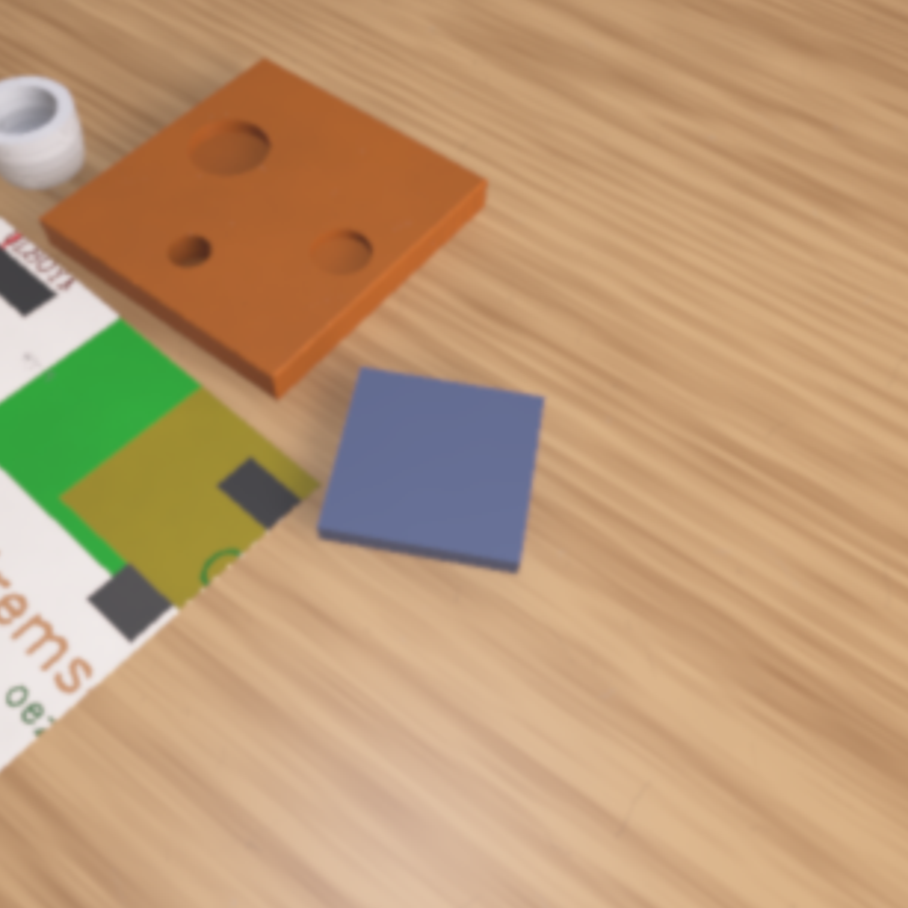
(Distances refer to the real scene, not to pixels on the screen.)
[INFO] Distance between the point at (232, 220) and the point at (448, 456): 11.7 centimetres
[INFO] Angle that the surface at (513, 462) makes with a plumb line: 90°
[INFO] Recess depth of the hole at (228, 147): 0.6 centimetres
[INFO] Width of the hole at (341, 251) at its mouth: 2.1 centimetres
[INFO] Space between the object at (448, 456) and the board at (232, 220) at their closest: 1.6 centimetres
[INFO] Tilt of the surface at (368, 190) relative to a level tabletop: 0°
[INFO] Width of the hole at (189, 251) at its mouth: 1.5 centimetres
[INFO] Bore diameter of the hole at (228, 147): 3.0 centimetres
